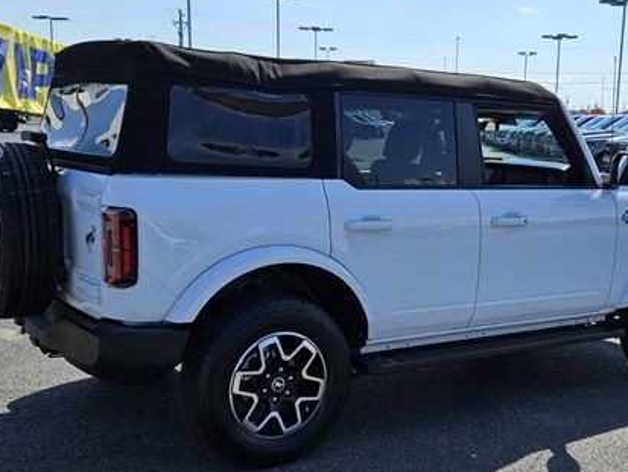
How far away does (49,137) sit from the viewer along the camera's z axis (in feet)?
14.9

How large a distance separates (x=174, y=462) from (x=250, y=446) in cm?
43

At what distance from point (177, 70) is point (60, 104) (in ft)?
3.80

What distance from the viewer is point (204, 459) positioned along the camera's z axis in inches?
150

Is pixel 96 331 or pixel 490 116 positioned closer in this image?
pixel 96 331

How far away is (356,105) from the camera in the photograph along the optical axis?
13.2 ft

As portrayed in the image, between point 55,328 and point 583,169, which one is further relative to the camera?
point 583,169

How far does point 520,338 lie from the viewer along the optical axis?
178 inches

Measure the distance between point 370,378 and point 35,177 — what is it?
2.56 meters

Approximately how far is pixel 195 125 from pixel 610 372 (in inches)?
133

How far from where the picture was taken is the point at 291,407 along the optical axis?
3760mm

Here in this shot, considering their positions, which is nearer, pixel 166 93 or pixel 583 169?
pixel 166 93

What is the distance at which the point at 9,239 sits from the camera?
11.7 feet

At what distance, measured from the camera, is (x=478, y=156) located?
4.35 metres

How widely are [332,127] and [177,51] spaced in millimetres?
824

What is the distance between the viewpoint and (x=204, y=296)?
348 centimetres

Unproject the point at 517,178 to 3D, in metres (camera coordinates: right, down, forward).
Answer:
(1.28, -0.36, 4.81)

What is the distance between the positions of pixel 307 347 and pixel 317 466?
591 millimetres

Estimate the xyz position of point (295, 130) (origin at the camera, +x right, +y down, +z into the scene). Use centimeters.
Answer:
(-9, -52, 386)

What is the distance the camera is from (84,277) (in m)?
3.62

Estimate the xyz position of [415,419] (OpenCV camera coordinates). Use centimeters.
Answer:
(58, 105, 437)
